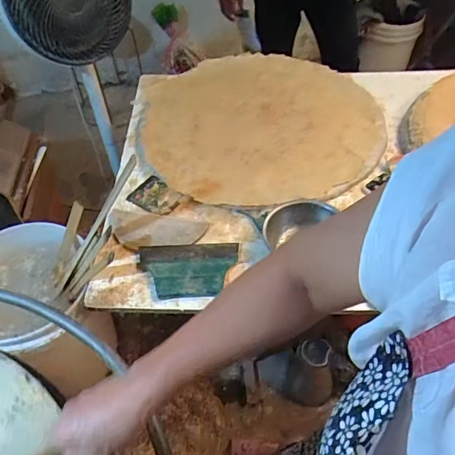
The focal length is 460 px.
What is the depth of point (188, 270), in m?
0.874
